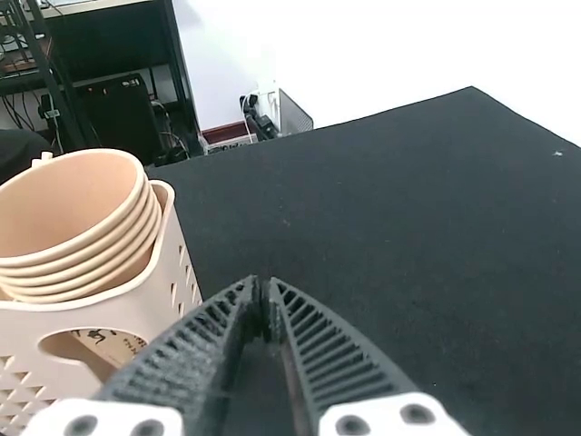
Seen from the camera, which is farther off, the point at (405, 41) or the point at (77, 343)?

The point at (405, 41).

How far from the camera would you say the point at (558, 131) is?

Approximately 51.3cm.

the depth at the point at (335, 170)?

Approximately 47.8cm.

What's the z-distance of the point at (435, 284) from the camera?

Approximately 35.1cm.

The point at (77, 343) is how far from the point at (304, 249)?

Approximately 21.8cm.

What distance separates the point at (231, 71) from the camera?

Approximately 161.9cm.

